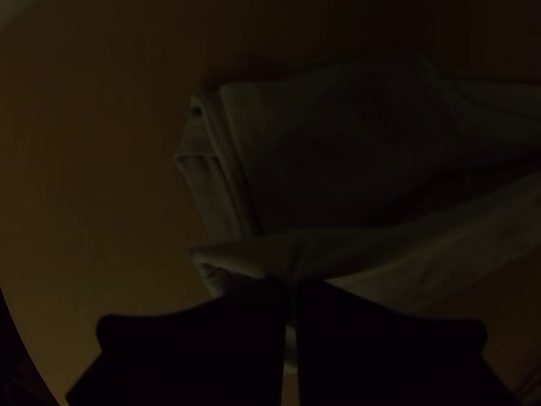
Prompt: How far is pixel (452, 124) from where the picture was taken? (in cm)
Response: 19.9 cm

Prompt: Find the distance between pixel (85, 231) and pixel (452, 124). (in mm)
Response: 335 mm

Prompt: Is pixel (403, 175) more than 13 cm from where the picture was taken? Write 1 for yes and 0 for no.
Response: 1

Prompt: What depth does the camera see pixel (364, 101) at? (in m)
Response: 0.176 m

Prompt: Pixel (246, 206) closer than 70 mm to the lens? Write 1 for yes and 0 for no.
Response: 0

